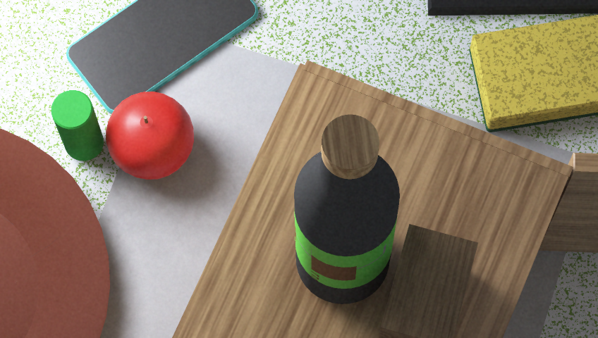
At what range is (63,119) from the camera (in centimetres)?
130.4

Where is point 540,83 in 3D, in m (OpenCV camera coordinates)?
(0.183, -0.065, 1.361)

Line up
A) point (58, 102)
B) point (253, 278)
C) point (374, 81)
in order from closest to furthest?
point (253, 278) < point (58, 102) < point (374, 81)

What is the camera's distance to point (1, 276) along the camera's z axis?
1.342 metres

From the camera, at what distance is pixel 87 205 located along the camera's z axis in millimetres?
1339

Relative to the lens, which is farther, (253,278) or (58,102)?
(58,102)

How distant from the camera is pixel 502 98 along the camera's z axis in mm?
1357

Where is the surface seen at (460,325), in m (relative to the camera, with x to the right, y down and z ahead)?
(0.102, 0.099, 1.135)

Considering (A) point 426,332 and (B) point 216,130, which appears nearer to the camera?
(A) point 426,332

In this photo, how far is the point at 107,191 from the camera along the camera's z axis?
1.366 m

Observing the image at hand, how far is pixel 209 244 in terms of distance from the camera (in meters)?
1.353

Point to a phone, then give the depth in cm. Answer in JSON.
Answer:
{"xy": [154, 44], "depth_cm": 139.5}

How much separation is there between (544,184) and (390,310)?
158 millimetres

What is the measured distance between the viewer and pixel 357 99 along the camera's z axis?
118.2 cm

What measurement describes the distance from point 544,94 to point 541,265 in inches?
5.10

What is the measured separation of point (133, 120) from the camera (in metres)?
1.320

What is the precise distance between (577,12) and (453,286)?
40.2 centimetres

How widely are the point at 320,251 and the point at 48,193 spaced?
37.4cm
